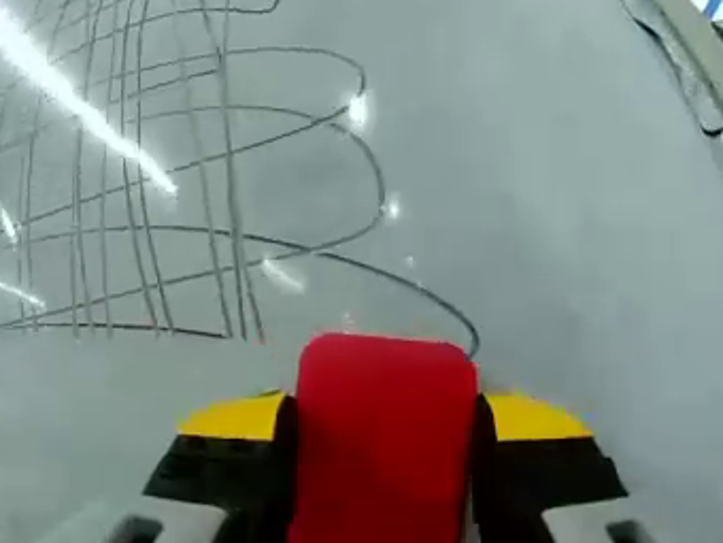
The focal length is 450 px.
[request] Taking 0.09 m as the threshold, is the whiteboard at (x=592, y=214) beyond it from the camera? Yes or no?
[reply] yes
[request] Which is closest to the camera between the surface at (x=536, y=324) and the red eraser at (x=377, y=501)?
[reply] The red eraser at (x=377, y=501), it seems.
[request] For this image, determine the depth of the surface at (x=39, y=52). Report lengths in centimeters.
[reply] Maybe 22.6 cm.
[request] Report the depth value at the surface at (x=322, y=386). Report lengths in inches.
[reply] 4.3 in.
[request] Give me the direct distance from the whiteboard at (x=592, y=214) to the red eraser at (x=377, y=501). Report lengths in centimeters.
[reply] About 11.4 cm.
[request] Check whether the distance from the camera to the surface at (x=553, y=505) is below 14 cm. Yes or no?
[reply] yes
